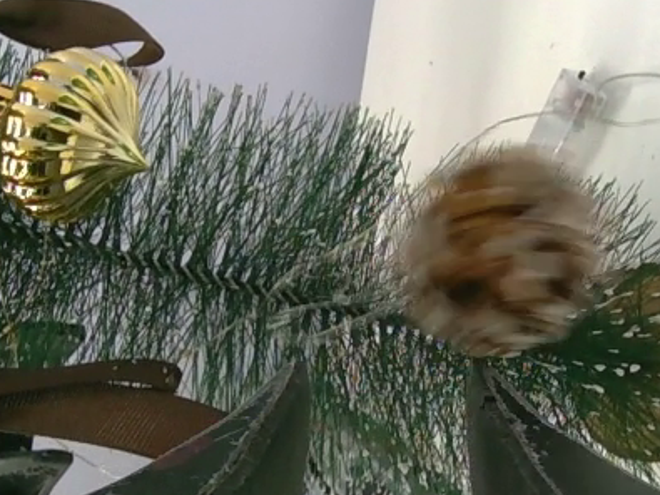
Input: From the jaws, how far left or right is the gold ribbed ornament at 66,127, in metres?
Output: left 0.07m
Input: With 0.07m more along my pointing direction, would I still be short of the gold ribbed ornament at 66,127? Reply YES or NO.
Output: NO
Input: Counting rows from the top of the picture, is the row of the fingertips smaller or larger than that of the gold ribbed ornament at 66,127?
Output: larger
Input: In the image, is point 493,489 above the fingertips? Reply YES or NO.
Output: NO
